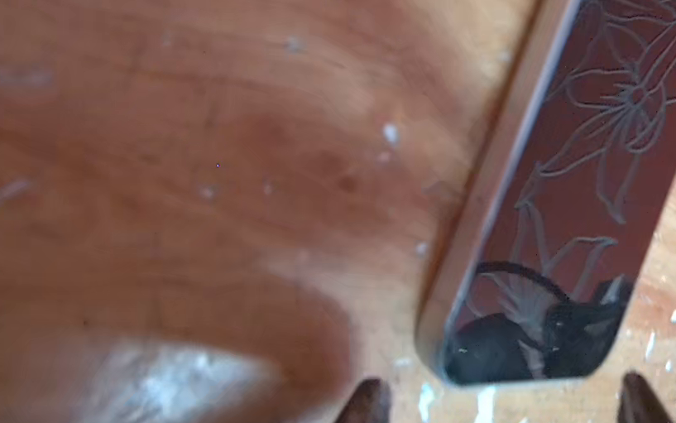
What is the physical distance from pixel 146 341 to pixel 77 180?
0.076 ft

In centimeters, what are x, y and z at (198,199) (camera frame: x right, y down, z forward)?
(-1.7, -0.2, 8.4)

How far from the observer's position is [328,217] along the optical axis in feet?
0.32

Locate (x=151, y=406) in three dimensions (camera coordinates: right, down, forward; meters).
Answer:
(-0.023, 0.023, 0.092)

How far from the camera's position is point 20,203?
7.4 cm

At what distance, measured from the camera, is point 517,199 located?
0.11m

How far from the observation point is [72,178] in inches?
2.98

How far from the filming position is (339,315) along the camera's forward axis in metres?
0.10

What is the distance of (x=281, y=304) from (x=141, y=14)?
1.81 inches

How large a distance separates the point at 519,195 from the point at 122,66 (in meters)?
0.07

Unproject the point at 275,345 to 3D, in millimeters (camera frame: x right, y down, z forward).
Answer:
(-8, 19, 100)

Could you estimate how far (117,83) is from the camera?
74 mm

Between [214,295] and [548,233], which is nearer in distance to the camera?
[214,295]

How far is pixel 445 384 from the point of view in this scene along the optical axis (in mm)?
127

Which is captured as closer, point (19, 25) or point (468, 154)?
point (19, 25)

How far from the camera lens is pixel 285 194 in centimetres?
9.0

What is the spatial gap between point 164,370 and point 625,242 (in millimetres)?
106

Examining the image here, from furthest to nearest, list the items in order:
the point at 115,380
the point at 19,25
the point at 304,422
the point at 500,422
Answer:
the point at 500,422 → the point at 304,422 → the point at 115,380 → the point at 19,25

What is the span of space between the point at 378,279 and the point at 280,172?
2.9 centimetres

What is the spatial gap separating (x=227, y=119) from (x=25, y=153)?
2.1cm

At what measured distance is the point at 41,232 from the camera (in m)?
0.08

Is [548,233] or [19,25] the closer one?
[19,25]

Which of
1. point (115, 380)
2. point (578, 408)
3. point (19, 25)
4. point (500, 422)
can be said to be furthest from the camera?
point (578, 408)
